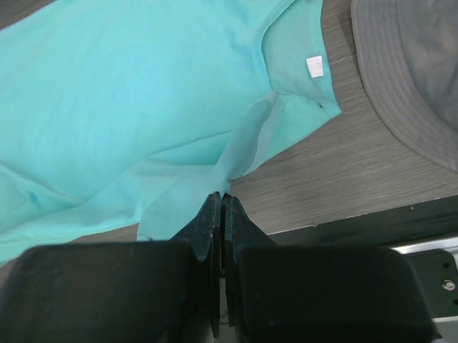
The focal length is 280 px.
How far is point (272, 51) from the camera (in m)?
0.345
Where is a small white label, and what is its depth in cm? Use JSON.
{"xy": [313, 62], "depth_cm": 33.0}
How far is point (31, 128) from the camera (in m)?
0.443
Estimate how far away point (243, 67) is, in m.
0.354
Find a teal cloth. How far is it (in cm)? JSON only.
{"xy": [139, 103], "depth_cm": 39.3}
